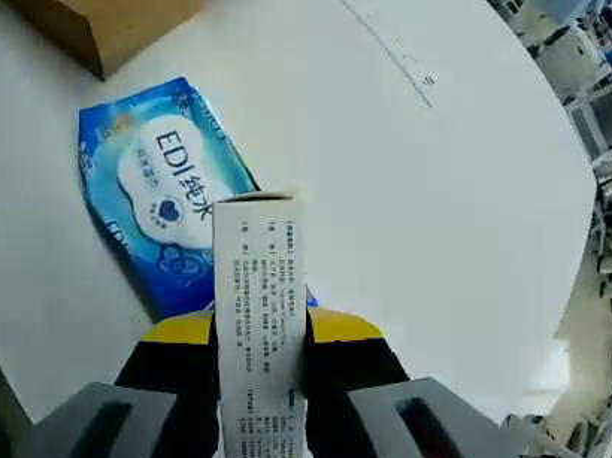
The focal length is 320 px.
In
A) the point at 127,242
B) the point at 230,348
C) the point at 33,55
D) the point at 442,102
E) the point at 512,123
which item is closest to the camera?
the point at 230,348

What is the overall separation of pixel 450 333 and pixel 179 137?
0.34 m

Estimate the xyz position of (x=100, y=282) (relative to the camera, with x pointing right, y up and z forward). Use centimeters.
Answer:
(-16.0, -5.0, 21.1)

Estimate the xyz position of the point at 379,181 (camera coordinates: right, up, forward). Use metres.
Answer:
(0.078, 0.048, 0.322)

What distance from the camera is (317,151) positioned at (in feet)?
0.99

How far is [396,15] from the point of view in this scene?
414 millimetres

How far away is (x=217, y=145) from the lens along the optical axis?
0.750 feet

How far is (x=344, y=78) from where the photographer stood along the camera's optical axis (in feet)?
1.10

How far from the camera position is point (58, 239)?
0.20 metres

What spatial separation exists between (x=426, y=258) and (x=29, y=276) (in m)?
0.38

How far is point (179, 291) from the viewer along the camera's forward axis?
0.20 m

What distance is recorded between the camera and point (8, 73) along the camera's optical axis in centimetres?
19.4

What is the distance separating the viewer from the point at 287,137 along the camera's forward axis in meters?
0.29

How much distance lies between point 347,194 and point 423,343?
179mm

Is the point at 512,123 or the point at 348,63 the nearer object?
the point at 348,63

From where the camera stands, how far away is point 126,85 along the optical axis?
0.25 metres

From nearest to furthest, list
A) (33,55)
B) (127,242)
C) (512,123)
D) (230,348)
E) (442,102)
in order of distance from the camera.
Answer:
(230,348)
(127,242)
(33,55)
(442,102)
(512,123)

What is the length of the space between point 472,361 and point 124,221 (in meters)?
0.39

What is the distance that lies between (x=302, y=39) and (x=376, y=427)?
0.38 metres

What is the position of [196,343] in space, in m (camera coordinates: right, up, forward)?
(-0.030, -0.035, 0.084)

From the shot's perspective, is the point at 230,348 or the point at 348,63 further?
the point at 348,63

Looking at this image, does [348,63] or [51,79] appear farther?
[348,63]

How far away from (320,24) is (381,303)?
34.3cm
